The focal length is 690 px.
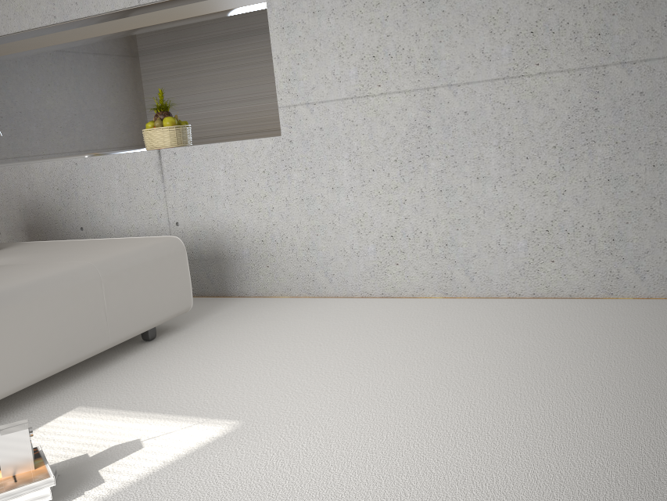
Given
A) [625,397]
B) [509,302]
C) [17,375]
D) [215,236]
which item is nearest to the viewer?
[625,397]

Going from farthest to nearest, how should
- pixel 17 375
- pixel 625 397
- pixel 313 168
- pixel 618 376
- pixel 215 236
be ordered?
1. pixel 215 236
2. pixel 313 168
3. pixel 17 375
4. pixel 618 376
5. pixel 625 397

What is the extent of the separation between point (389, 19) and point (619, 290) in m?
1.90

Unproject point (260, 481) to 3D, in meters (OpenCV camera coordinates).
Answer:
(-0.22, 0.69, 2.12)

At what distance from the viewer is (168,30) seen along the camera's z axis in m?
9.17

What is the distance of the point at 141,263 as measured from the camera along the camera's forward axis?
140 inches

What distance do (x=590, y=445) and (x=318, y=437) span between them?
860mm

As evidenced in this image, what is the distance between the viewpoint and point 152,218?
4.74 metres

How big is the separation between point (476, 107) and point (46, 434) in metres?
2.57

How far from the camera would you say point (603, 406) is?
2364 mm

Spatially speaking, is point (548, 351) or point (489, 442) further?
point (548, 351)

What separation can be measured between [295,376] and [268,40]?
6.49 m

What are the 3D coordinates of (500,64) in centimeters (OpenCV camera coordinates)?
(88, -98, 359)

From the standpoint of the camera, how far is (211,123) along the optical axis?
9.18m

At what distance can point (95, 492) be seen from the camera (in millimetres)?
2166

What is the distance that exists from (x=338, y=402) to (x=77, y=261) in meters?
1.53

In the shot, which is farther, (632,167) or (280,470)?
(632,167)

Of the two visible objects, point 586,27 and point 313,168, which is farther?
point 313,168

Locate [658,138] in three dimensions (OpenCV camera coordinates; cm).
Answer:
(159, -55, 336)

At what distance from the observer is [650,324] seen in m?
3.13

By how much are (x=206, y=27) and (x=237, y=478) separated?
7.81 meters

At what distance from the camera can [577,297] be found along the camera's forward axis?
3679 millimetres

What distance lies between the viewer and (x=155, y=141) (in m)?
4.92
